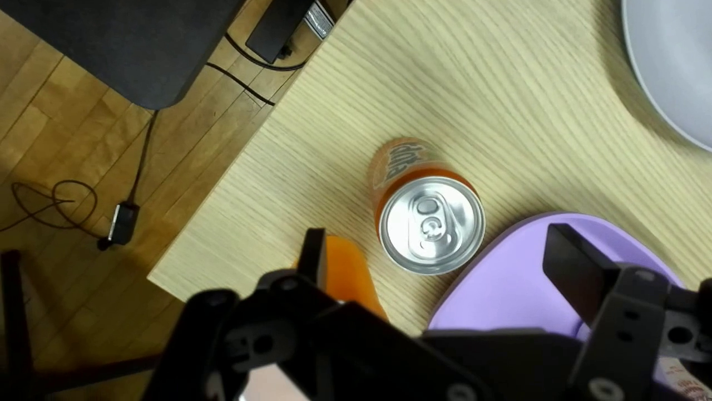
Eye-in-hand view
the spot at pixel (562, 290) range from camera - 5.8 in
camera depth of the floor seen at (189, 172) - 41.7 in
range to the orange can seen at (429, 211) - 8.1 in
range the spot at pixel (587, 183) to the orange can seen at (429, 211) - 6.9 in
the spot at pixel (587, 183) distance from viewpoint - 12.3 in
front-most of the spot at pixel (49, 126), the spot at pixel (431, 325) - the spot at pixel (431, 325)
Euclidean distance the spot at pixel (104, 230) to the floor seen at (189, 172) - 11.7 in
